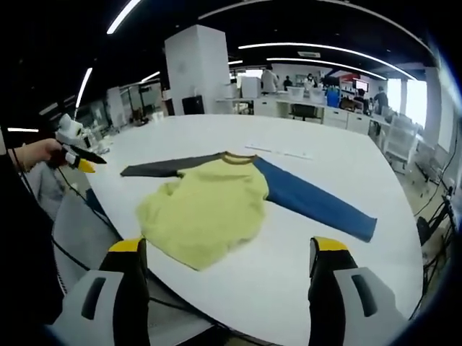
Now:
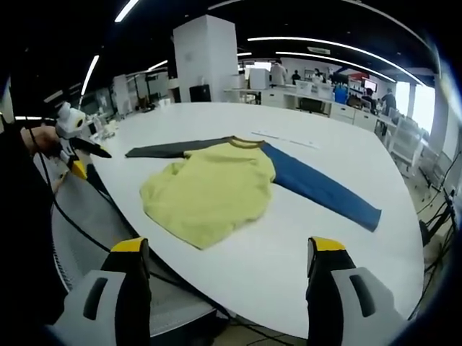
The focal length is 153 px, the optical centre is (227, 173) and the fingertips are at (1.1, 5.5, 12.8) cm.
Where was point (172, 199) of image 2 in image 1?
[169, 220]
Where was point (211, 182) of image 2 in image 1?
[206, 202]
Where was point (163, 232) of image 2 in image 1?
[161, 255]
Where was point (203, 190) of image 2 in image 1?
[198, 211]
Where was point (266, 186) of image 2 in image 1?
[260, 204]
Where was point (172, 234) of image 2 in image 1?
[170, 257]
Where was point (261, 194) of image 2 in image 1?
[255, 212]
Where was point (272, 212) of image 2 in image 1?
[267, 230]
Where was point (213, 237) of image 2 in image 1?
[210, 257]
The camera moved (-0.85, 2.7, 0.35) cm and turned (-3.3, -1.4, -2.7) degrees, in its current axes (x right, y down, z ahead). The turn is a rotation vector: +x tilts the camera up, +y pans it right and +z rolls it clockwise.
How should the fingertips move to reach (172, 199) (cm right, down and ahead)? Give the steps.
In image 1: (169, 220)
Lens distortion: small
Without the rotation = (169, 220) rotated by (3.3, 1.4, 2.7) degrees = (172, 208)
Parallax in y = 208 − 199 = 9 px, too small to triangulate
Depth ≈ 33.8 cm
Right of the camera ≈ -12.8 cm
Down from the camera ≈ 6.0 cm
From the fingertips = (right, down, depth) − fingertips = (-12.8, 6.0, 33.8) − (1.1, 5.5, 12.8) = (-13.9, 0.5, 21.0) cm
Would closing now pinch that exact spot? no
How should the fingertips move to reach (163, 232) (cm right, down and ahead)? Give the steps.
In image 1: (161, 255)
Lens distortion: too large to triangulate
Depth ≈ 27.3 cm
Right of the camera ≈ -12.9 cm
Down from the camera ≈ 11.8 cm
From the fingertips = (right, down, depth) − fingertips = (-12.9, 11.8, 27.3) − (1.1, 5.5, 12.8) = (-14.0, 6.3, 14.5) cm
Would closing now pinch that exact spot? no
